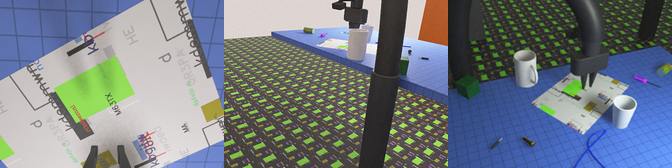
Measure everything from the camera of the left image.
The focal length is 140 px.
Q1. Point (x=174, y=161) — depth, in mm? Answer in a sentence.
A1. From where the picture was taken, point (x=174, y=161) is about 208 millimetres away.

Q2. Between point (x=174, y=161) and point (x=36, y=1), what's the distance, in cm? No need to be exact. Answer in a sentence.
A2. The distance from point (x=174, y=161) to point (x=36, y=1) is 27 centimetres.

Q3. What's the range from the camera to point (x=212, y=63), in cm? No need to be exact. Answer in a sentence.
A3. Point (x=212, y=63) has a depth from the camera of 17 centimetres.

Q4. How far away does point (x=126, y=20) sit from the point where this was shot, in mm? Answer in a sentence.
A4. The range from the camera to point (x=126, y=20) is 158 millimetres.

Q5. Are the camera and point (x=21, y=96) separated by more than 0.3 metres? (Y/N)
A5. N

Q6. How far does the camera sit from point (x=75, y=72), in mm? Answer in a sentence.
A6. Point (x=75, y=72) appears at a camera distance of 171 millimetres.

